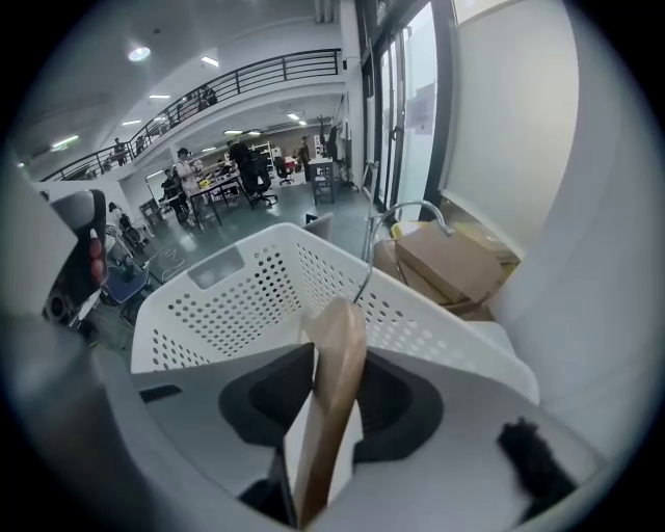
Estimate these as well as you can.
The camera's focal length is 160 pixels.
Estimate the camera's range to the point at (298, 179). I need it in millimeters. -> 4340
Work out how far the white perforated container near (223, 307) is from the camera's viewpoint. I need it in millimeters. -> 226
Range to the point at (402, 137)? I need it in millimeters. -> 1297
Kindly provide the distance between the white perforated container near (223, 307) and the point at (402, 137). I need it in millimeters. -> 2015
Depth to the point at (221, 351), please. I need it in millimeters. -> 252
